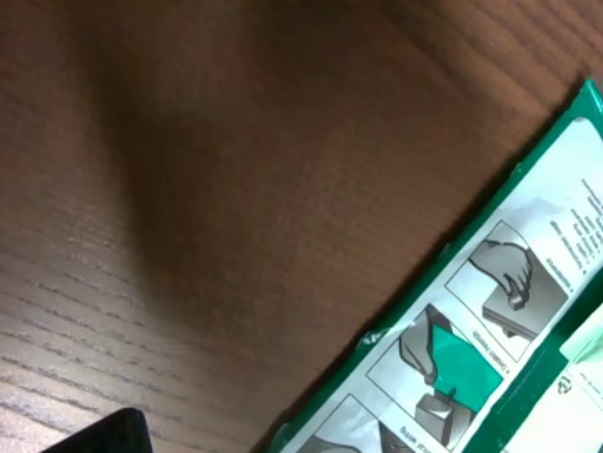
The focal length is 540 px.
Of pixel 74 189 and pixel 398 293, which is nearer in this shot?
pixel 74 189

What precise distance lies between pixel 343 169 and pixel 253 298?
61 millimetres

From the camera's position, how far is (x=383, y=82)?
22.0cm

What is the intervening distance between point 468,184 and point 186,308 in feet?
0.41

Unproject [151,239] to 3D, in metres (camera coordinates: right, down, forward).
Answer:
(-0.052, 0.005, 0.201)

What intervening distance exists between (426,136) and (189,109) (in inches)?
3.69

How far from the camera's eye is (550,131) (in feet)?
0.75

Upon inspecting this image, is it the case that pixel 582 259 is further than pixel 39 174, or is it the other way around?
pixel 582 259

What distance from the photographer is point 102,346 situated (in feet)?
0.65

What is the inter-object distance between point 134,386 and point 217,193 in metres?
0.07

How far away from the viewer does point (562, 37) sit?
0.781 ft

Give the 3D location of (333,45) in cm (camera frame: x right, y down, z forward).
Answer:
(1.3, -7.0, 21.5)

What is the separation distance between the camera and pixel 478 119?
0.23 metres

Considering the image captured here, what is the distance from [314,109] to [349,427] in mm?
123

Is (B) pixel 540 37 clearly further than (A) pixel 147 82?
Yes

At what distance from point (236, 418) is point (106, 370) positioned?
1.94 inches

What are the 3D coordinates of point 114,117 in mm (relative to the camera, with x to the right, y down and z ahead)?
(-62, -37, 199)

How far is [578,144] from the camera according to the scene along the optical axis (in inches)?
8.90

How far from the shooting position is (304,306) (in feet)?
0.70

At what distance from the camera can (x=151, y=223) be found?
0.661 ft

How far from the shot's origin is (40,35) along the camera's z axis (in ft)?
0.64
